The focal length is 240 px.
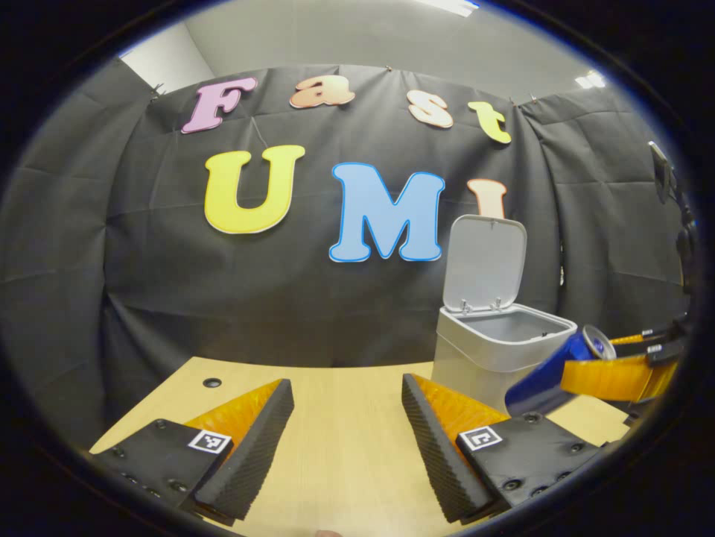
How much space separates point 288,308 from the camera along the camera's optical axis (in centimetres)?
55.3

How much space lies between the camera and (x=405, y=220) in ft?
1.802

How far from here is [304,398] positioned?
0.447m

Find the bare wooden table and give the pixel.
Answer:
(345, 403)

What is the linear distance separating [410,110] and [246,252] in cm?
63.8

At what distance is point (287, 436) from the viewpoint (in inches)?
12.70

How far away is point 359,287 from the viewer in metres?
0.568

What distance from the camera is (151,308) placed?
497 millimetres

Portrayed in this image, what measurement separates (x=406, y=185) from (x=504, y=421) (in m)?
0.569

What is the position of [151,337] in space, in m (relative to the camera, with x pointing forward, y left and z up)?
(0.504, 0.634, -0.241)

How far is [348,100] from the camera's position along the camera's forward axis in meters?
0.517

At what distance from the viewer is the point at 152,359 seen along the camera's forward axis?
50.6 centimetres

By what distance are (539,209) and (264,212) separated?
79.5cm

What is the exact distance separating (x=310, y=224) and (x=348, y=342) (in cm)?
34.7

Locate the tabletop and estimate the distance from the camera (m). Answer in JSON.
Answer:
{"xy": [211, 382], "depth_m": 0.452}

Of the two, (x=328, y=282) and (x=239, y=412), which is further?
(x=328, y=282)

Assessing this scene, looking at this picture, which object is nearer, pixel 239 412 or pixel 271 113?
pixel 239 412

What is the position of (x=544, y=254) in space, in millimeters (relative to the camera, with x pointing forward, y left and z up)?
(572, -582, 52)
